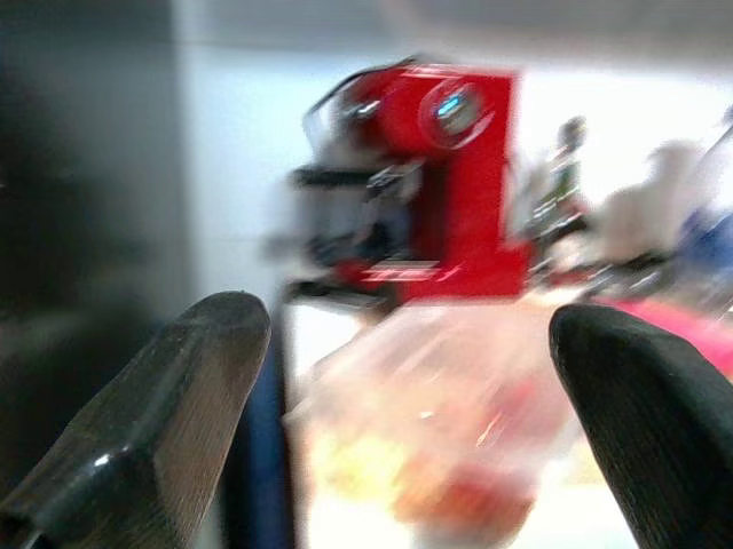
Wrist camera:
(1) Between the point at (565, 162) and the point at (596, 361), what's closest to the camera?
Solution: Depth-wise, of the point at (565, 162) and the point at (596, 361), the nearer is the point at (596, 361).
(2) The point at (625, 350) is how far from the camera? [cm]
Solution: From the viewpoint of this photo, the point at (625, 350) is 7.6 cm away.
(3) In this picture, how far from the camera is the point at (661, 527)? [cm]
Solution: The point at (661, 527) is at a depth of 6.6 cm.
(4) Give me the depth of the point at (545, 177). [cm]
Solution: From the viewpoint of this photo, the point at (545, 177) is 69.7 cm away.
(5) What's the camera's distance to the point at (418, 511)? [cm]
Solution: From the viewpoint of this photo, the point at (418, 511) is 24.8 cm away.
